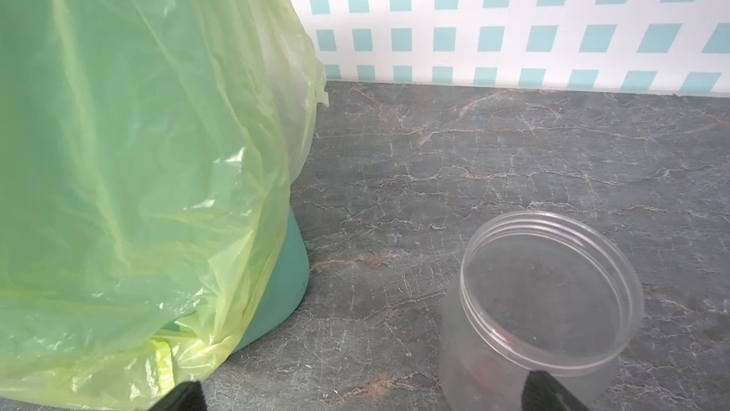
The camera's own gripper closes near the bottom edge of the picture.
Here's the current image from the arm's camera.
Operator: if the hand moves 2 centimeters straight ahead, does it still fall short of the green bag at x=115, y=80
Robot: yes
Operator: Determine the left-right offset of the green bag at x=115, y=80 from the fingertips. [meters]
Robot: left by 0.077 meters
